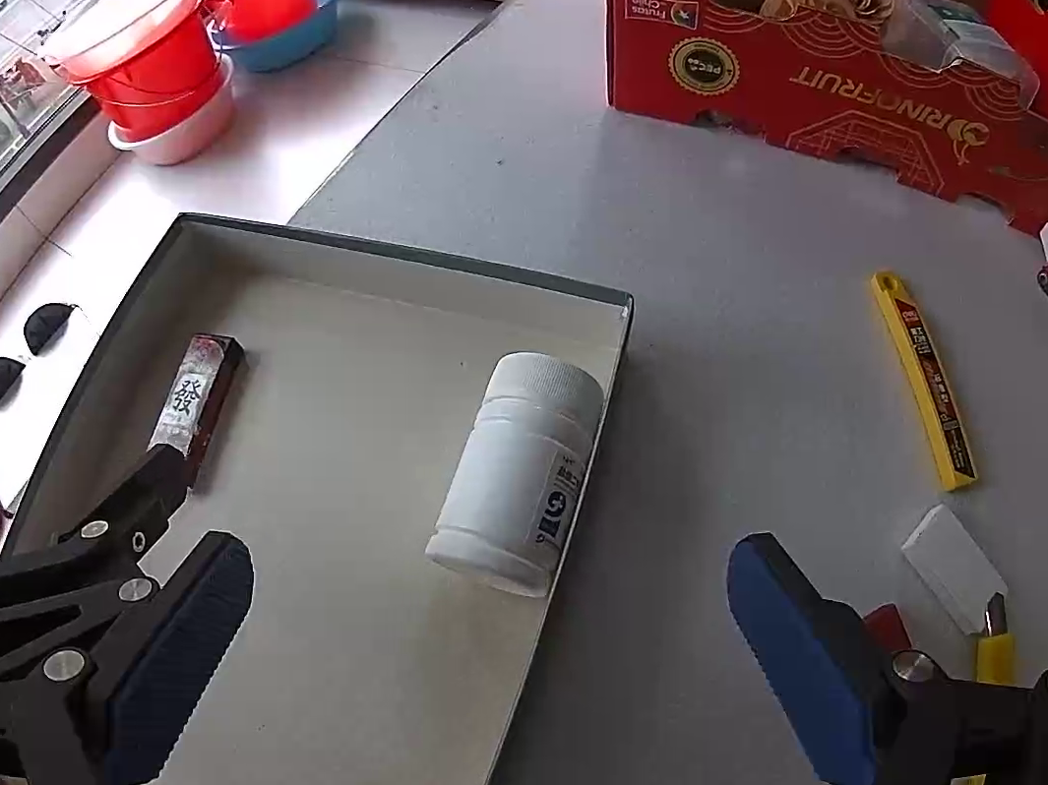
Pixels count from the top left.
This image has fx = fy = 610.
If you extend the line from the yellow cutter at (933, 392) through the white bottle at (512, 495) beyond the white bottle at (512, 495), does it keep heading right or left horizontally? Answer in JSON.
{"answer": "left"}
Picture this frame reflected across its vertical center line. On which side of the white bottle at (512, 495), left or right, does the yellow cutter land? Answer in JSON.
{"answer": "left"}
